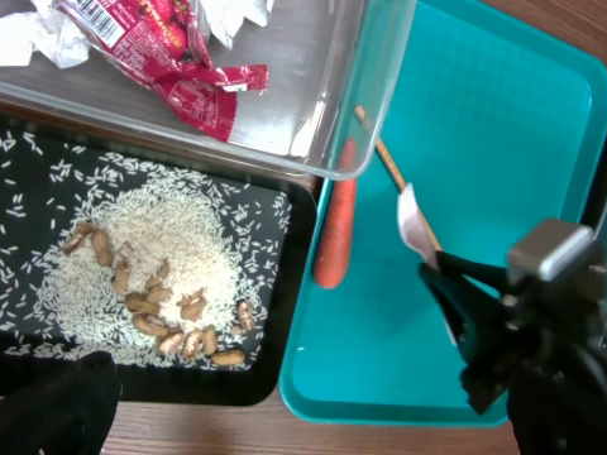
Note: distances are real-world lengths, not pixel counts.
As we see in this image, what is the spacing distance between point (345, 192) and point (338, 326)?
12.9 cm

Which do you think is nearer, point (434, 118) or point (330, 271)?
point (330, 271)

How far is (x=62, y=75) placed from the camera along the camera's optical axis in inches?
11.06

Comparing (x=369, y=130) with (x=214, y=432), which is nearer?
(x=369, y=130)

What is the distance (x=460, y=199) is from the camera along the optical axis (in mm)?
407

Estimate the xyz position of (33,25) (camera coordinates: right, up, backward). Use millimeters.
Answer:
(-167, 125, -257)

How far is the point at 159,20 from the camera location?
27.3 centimetres

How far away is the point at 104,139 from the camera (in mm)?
307

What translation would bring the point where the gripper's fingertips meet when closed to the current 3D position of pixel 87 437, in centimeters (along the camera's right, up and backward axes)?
(-4.6, -0.9, 1.0)

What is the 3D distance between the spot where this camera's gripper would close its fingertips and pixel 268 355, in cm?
28.4

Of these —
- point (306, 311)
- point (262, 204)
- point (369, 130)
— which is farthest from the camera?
point (306, 311)

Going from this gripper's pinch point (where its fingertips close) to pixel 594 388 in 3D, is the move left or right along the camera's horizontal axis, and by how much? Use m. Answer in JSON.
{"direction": "right", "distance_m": 0.158}

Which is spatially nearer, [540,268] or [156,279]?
[540,268]

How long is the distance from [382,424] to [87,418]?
1.239 feet

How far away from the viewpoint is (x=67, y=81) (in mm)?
283

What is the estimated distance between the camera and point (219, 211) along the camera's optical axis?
34.0cm

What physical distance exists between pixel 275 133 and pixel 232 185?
56mm

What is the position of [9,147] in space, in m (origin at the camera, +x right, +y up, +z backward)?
(-0.206, 0.056, -0.290)

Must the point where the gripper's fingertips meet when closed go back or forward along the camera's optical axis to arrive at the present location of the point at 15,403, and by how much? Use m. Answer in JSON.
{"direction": "back", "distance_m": 0.027}

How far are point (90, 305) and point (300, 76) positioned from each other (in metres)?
0.25

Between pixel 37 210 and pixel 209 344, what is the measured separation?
0.17 meters

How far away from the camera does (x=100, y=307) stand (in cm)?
32.2

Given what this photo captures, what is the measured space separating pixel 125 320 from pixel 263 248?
4.86 inches

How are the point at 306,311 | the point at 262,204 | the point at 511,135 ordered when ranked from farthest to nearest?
the point at 511,135 > the point at 306,311 > the point at 262,204

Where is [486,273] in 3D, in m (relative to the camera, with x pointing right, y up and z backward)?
(0.129, -0.033, -0.285)

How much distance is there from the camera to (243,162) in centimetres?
33.6

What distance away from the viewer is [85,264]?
12.33 inches
